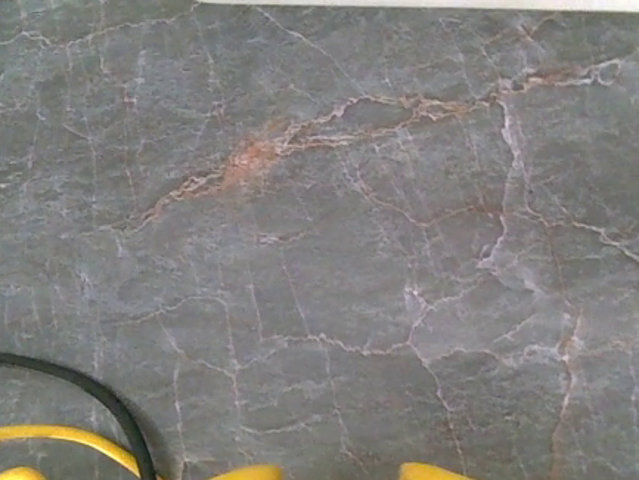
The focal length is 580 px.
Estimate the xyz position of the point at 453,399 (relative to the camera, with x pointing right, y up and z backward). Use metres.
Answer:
(0.028, -0.033, -0.118)

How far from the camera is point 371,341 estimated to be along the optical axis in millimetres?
125

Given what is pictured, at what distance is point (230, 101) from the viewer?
0.491ft

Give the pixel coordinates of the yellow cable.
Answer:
[12, 432]

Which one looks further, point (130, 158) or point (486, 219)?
point (130, 158)

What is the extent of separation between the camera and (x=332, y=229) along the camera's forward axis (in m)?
0.13

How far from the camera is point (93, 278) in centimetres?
14.6

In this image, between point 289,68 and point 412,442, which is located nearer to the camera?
point 412,442

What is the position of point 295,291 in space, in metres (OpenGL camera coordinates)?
(-0.005, -0.012, -0.132)

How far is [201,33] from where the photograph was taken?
0.16m

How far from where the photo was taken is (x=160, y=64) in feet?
0.52

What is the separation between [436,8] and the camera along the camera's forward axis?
14.3 cm

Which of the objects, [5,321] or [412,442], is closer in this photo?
[412,442]

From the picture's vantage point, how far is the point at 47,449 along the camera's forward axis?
0.14 m

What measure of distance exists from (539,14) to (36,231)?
137 millimetres

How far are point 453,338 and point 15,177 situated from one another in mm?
123

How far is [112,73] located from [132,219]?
0.141 ft
